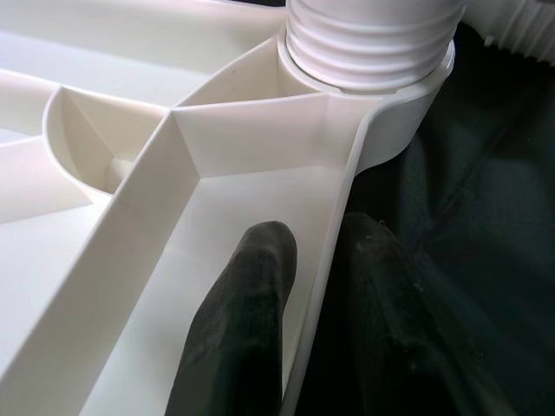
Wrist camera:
Comparing how far the spot at (426, 15) and the spot at (316, 91) are from the camera, the nearer is the spot at (426, 15).
The spot at (207, 180) appears at a camera distance of 147 mm.
By my estimate, the spot at (94, 274) is 99 mm from the camera.
Depth comparison of the spot at (189, 79) and the spot at (329, 239): the farther is the spot at (189, 79).
The estimated distance from the spot at (94, 274) to the spot at (316, 91) is 90 mm.
